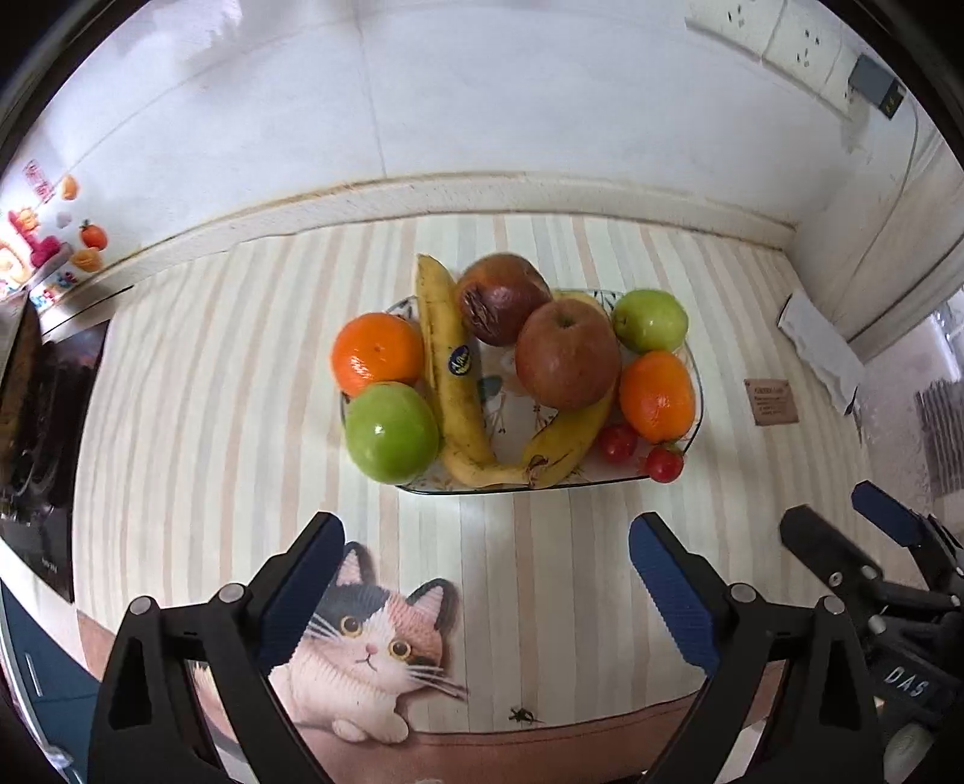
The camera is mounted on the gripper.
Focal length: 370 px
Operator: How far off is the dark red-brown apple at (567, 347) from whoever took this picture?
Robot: 19.6 cm
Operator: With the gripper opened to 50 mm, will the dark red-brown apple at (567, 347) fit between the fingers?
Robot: no
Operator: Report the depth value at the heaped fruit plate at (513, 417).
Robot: 26.9 cm
